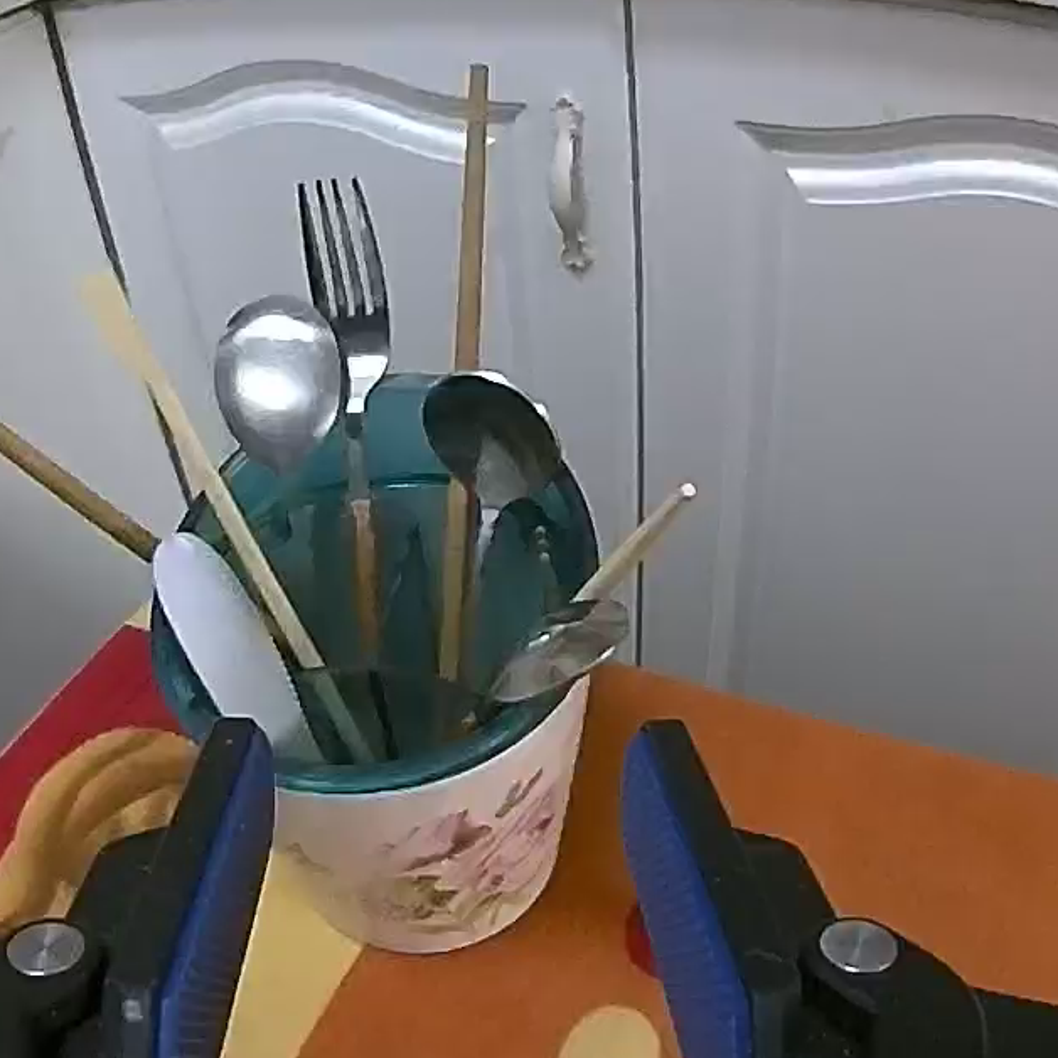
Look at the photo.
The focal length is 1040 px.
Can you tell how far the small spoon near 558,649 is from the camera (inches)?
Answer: Roughly 8.2 inches.
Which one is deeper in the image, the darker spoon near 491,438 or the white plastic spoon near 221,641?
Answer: The darker spoon.
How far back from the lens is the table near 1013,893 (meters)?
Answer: Roughly 0.289 meters.
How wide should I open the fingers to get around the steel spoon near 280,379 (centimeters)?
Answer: Roughly 4.0 centimeters.
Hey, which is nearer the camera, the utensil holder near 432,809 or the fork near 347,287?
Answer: The utensil holder.
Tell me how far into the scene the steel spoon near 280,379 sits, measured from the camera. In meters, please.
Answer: Roughly 0.296 meters.
